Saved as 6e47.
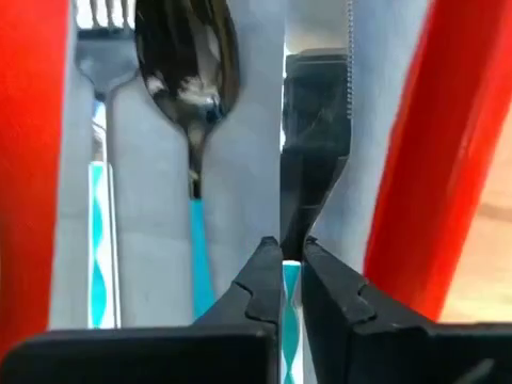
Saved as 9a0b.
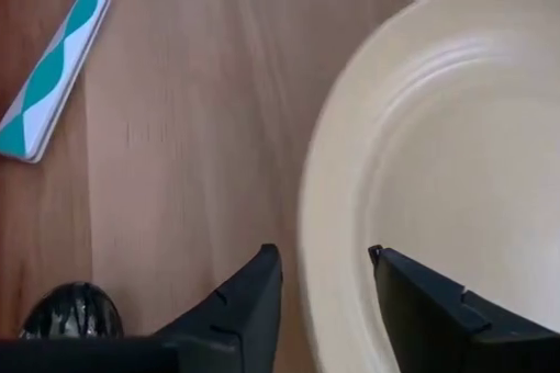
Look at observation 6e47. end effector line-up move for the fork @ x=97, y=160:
3 in to the left and 1 in up.
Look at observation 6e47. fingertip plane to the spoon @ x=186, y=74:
1 in.
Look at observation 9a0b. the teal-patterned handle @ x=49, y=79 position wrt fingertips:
4 in to the left, 2 in up and 2 in forward.
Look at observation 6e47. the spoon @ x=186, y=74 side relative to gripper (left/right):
Left.
